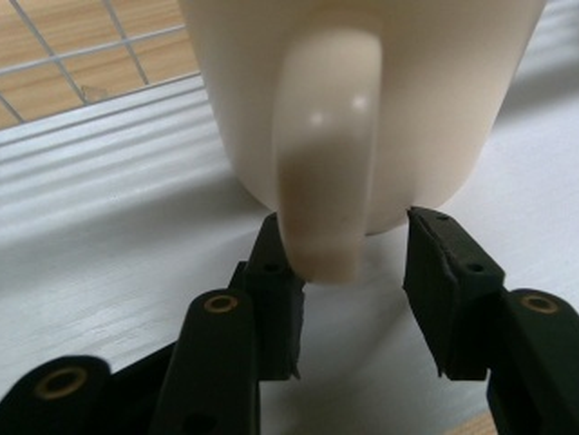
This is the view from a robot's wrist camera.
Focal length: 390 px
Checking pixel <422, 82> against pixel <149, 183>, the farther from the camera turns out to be pixel <149, 183>.
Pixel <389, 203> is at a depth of ten centimetres.
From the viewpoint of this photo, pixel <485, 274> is seven centimetres away.
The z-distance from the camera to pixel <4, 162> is fifteen centimetres.
